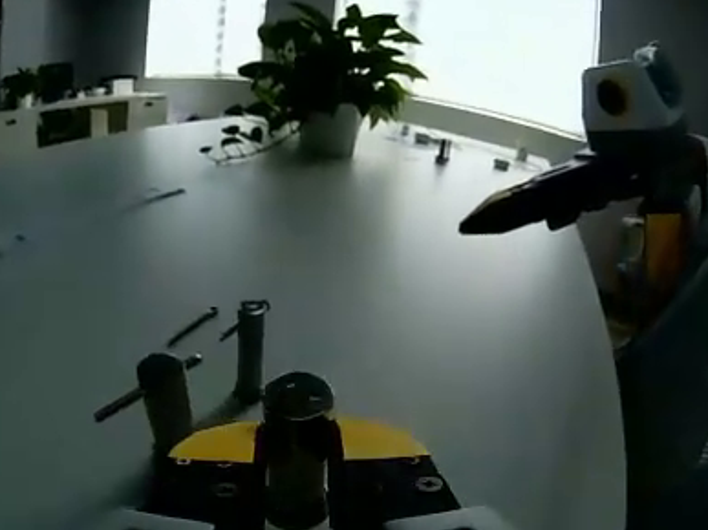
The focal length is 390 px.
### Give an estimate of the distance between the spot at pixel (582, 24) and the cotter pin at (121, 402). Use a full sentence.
The distance separating the spot at pixel (582, 24) and the cotter pin at (121, 402) is roughly 2622 millimeters.

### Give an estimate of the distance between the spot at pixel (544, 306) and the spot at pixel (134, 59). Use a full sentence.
The distance separating the spot at pixel (544, 306) and the spot at pixel (134, 59) is roughly 4797 millimeters.

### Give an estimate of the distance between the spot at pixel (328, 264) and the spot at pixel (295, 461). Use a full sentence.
The distance separating the spot at pixel (328, 264) and the spot at pixel (295, 461) is roughly 284 millimeters.

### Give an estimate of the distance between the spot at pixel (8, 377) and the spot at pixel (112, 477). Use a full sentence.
The distance separating the spot at pixel (8, 377) and the spot at pixel (112, 477) is roughly 110 millimeters.

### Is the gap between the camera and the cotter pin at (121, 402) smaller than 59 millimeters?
No.

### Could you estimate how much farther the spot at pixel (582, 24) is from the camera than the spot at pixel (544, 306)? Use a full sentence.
The depth gap between the spot at pixel (544, 306) and the farther spot at pixel (582, 24) is 1321 millimeters.

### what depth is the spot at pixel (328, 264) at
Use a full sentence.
The distance from the camera to the spot at pixel (328, 264) is 382 millimeters.

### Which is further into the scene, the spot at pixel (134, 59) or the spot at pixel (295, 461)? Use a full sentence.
Of the pair the spot at pixel (134, 59) and the spot at pixel (295, 461), the one farther out is the spot at pixel (134, 59).

